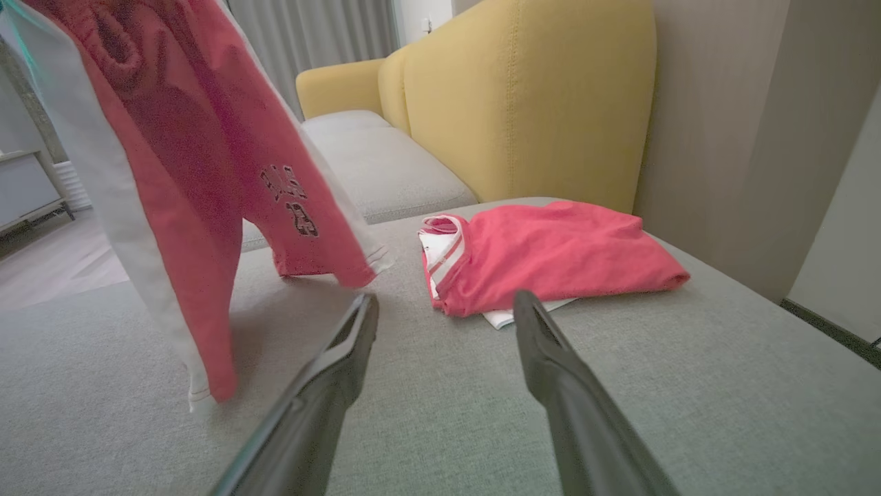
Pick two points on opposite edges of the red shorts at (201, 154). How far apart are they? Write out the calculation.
Actual span ≈ 11.4 cm
Endpoints: (94, 209), (290, 110)
Span in pixels = √((290 - 94)² + (209 - 110)²) = 220 px
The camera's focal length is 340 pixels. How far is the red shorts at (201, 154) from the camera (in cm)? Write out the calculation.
Depth = focal length · actual span / span in pixels = 340 · 11.4 / 220 = 17.6 cm
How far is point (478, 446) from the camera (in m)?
0.185
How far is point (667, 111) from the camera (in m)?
0.587
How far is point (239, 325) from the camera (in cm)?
28.2
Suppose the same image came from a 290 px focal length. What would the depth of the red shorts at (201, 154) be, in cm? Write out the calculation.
Depth = focal length · actual span / span in pixels = 290 · 11.4 / 220 = 15.0 cm
